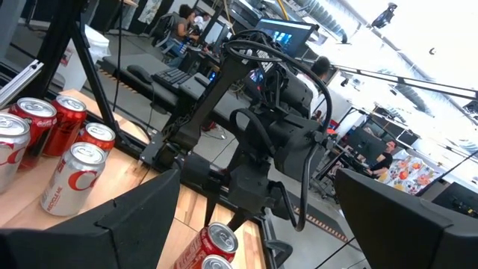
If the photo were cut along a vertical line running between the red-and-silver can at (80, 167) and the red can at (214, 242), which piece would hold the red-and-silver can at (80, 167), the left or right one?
left
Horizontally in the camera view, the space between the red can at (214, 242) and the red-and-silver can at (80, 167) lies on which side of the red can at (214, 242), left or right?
left
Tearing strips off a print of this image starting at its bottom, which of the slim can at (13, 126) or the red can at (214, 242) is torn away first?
the red can
